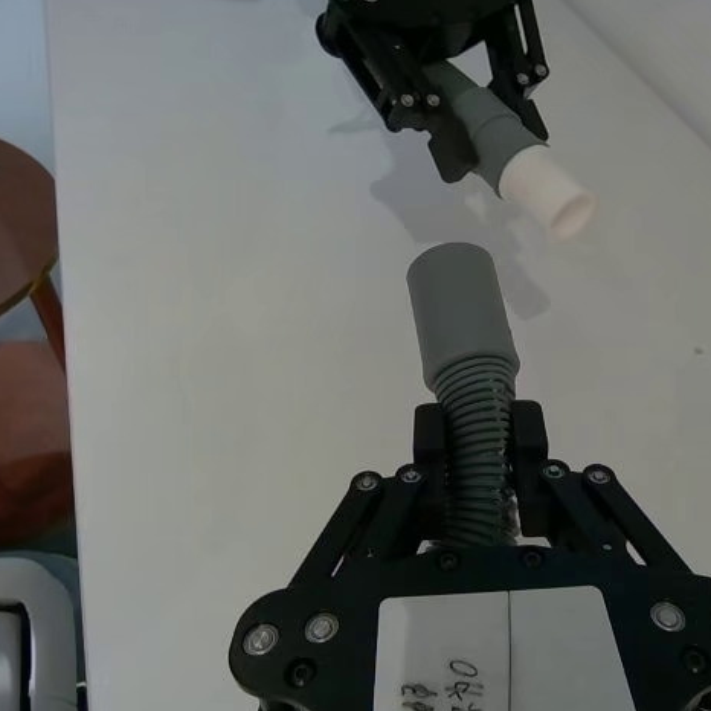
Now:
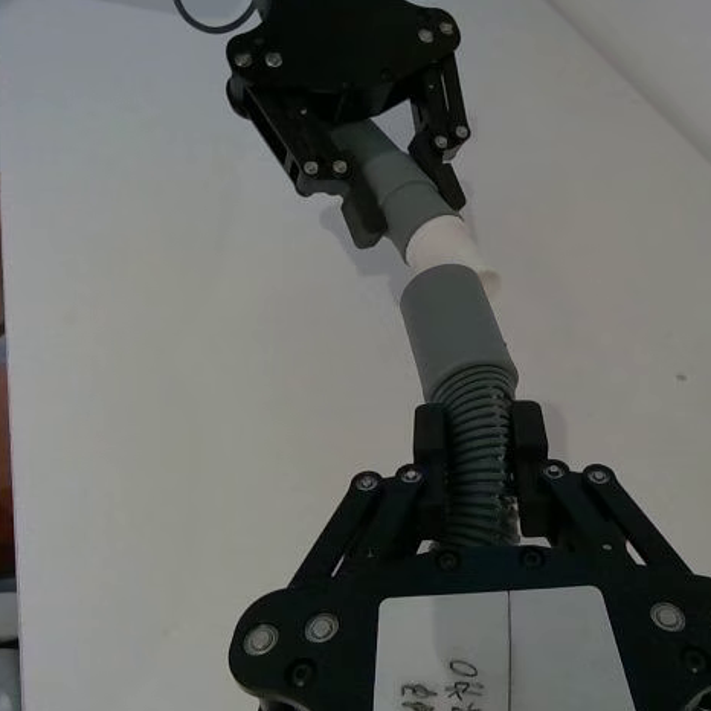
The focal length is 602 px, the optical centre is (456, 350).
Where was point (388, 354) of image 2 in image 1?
hidden
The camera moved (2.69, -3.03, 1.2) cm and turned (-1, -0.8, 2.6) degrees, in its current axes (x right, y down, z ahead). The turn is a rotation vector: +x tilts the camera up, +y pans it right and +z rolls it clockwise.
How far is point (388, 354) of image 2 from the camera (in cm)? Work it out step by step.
In image 1: hidden, so can't triangulate
Depth ≈ 30.8 cm
